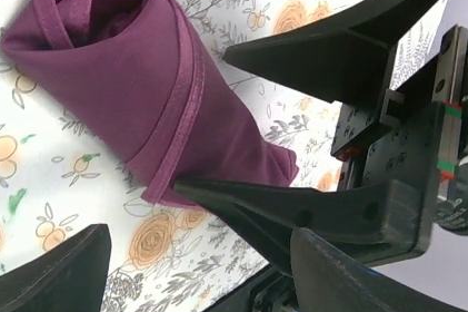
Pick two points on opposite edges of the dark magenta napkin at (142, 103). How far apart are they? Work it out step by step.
True size ≈ 6.2 cm
Opposite edges: (104, 140), (203, 45)
Size in the image = sqrt((203 - 104)^2 + (140 - 45)^2) = 137 px
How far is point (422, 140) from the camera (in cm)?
16.2
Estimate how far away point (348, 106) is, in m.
0.254
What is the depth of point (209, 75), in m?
0.203
